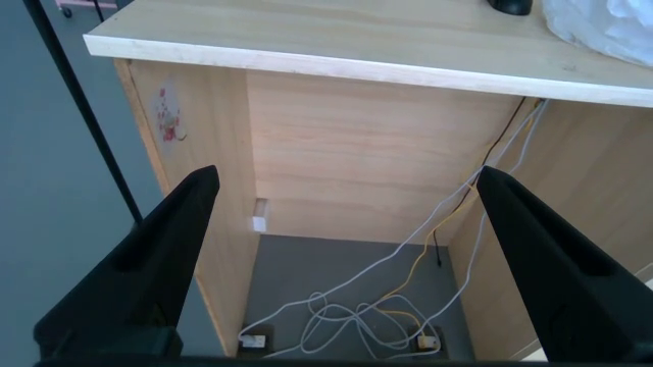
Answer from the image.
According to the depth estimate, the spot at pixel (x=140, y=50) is 25.6 cm from the camera.
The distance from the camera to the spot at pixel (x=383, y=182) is 111.0 cm.
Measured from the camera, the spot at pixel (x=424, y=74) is 25.9 cm away.
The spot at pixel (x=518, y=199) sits 11.1 cm from the camera.
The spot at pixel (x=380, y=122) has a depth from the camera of 94.5 cm.
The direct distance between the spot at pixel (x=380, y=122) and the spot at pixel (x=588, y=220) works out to 52.9 cm.
